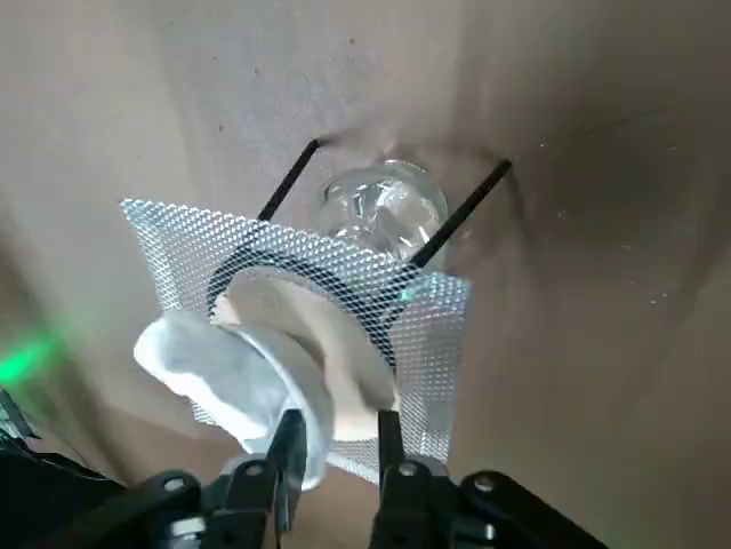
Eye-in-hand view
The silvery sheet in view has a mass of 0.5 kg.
How much larger is the depth of pixel (706, 315) than that of the crucible at (218, 366)?
=> Estimated 79mm.
If I'm looking through this camera, how far away is pixel (354, 150)?
=> Maybe 254mm.
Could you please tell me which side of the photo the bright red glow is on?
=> The glow is actually green, and it is on the left side of the photo.
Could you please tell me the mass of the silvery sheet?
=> The silvery sheet has a mass of 0.5 kg.
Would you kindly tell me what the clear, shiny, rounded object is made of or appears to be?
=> It appears to be a glass container.
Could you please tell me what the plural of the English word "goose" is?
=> The plural of "goose" is "geese".
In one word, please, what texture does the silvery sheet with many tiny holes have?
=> Mesh
